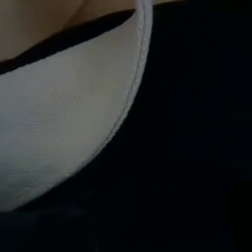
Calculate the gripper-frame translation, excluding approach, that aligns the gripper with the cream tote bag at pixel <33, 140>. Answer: 5.9 cm to the left; 2.0 cm up
